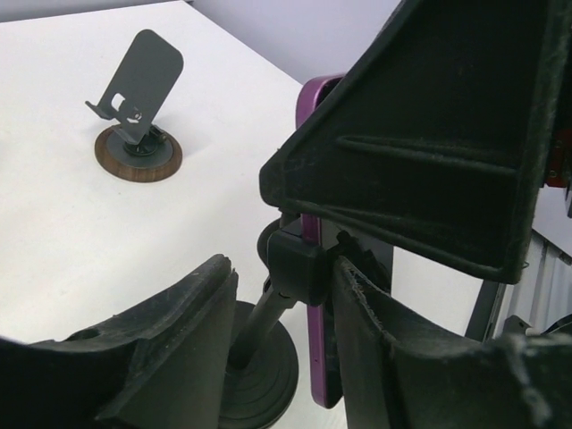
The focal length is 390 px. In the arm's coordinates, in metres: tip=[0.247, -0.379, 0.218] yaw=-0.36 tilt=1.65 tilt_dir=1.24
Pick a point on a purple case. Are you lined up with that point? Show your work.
Purple case: at (323, 375)
Spot straight below the gripper: (281, 261)
Error right in the image ≈ 0.033 m
Error up in the image ≈ -0.025 m
Image right, in the arm's axes = (cos(yaw), sin(yaw)) = (cos(-0.36), sin(-0.36)) = (0.936, -0.352)
Image up, in the arm's axes = (-sin(yaw), cos(yaw)) = (0.352, 0.936)
Move = error right * image right + error up * image up = 0.033 * (0.936, -0.352) + (-0.025) * (0.352, 0.936) = (0.022, -0.035) m
Goal = tip + move = (0.247, -0.379) + (0.022, -0.035) = (0.269, -0.414) m
Distance to move = sqrt(0.022^2 + (-0.035)^2) = 0.041 m
Lined up (within 0.02 m)? 0.041 >= 0.02, so no
